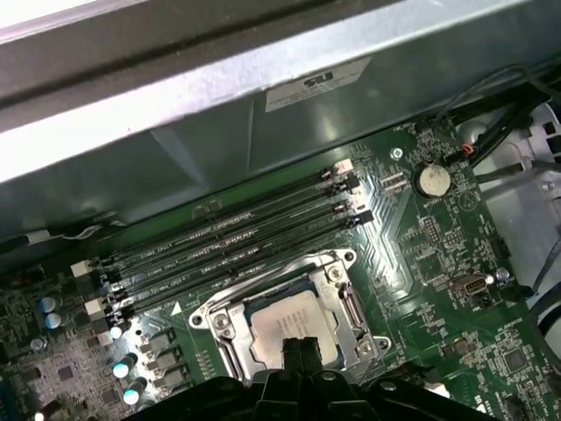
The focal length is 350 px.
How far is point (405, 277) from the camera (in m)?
0.212
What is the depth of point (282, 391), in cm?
9.7
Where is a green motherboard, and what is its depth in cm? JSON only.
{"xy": [431, 274], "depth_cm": 21.4}
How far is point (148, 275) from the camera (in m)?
0.194
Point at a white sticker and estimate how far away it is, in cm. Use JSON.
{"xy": [326, 81], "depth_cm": 9.7}
